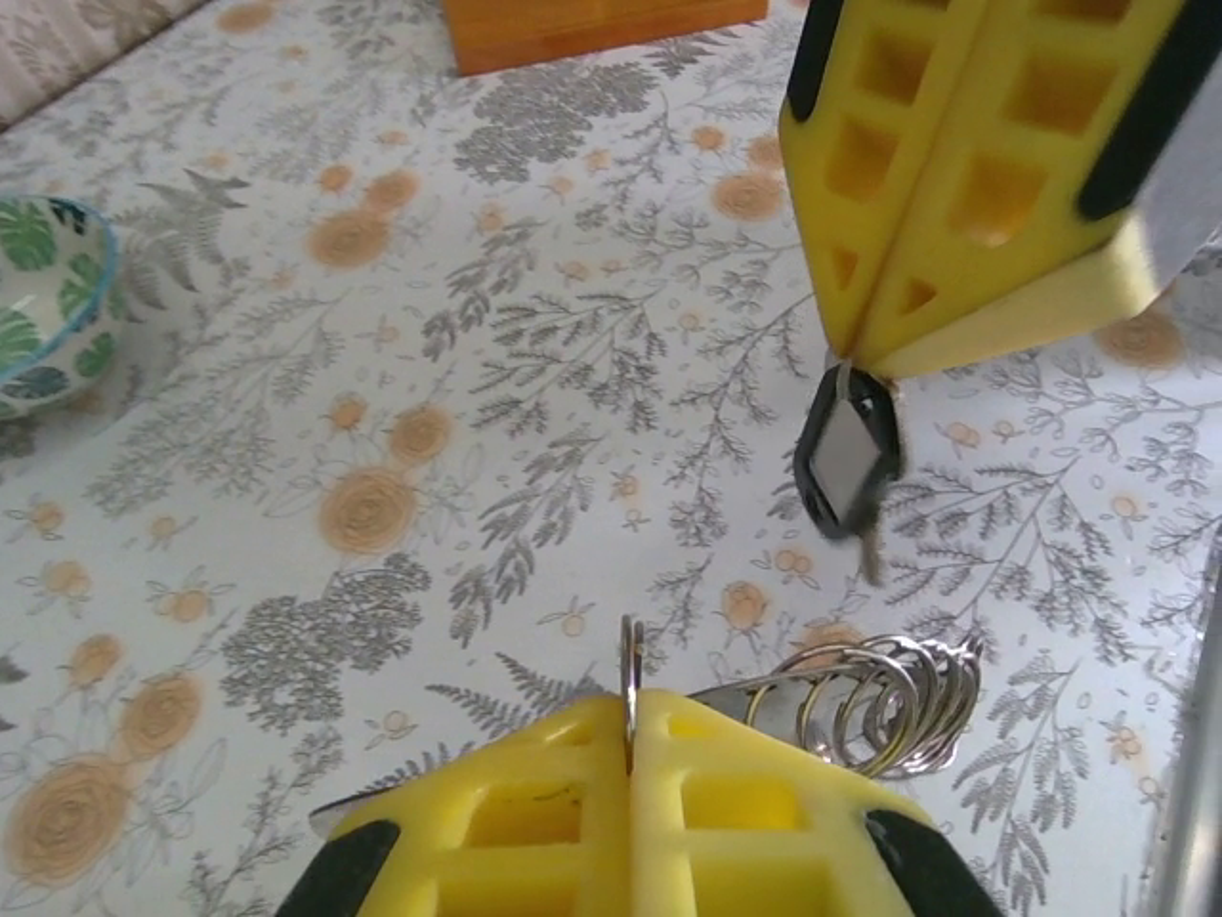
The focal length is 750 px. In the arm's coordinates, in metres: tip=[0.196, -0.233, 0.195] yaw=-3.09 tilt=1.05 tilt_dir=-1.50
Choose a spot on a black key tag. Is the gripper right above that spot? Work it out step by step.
Black key tag: pixel (850, 449)
Going straight down, the gripper lands at: (658, 871)
Gap right in the picture ≈ 0.036 m
Gap up in the picture ≈ 0.045 m
Picture right, in the arm's axes = (cos(yaw), sin(yaw)) = (cos(-3.09), sin(-3.09)) = (-0.999, -0.052)
Picture up, in the arm's axes = (-sin(yaw), cos(yaw)) = (0.052, -0.999)
Move = gap right · picture right + gap up · picture up = 0.036 · (-0.999, -0.052) + 0.045 · (0.052, -0.999) = (-0.034, -0.047) m
Goal = tip + move = (0.196, -0.233) + (-0.034, -0.047) = (0.162, -0.280) m
Length of the move = √((-0.034)² + (-0.047)²) = 0.058 m
Lined up (within 0.02 m)? 0.058 ≥ 0.02, so no
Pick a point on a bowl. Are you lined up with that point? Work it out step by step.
Bowl: pixel (62, 300)
Going straight down, the gripper lands at: (658, 871)
Gap right in the picture ≈ -0.291 m
Gap up in the picture ≈ 0.254 m
Picture right, in the arm's axes = (cos(yaw), sin(yaw)) = (cos(-3.09), sin(-3.09)) = (-0.999, -0.052)
Picture up, in the arm's axes = (-sin(yaw), cos(yaw)) = (0.052, -0.999)
Move = gap right · picture right + gap up · picture up = -0.291 · (-0.999, -0.052) + 0.254 · (0.052, -0.999) = (0.304, -0.239) m
Goal = tip + move = (0.196, -0.233) + (0.304, -0.239) = (0.500, -0.472) m
Length of the move = √(0.304² + (-0.239)²) = 0.387 m
Lined up (within 0.02 m)? 0.387 ≥ 0.02, so no
